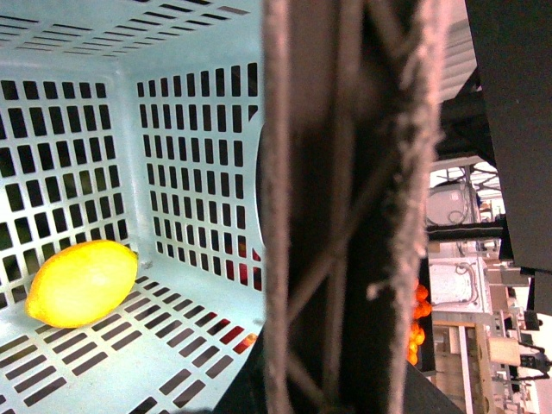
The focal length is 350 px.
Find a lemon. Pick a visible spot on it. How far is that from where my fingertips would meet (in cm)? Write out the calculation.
Where the fingertips would meet: at (305, 284), depth ~ 10.2 cm
Lemon: at (81, 283), depth ~ 26.4 cm
Ahead = object depth - fingertip depth = 26.4 - 10.2 = 16.2 cm
Right of the fingertips ~ -15.9 cm
Down from the fingertips ~ 3.4 cm
Total distance = sqrt(ahead**2 + right**2 + down**2) = sqrt(16.2**2 + (-15.9)**2 + 3.4**2) = 23.0 cm
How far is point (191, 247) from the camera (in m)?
0.33
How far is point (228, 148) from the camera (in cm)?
26.3
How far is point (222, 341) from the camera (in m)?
0.26
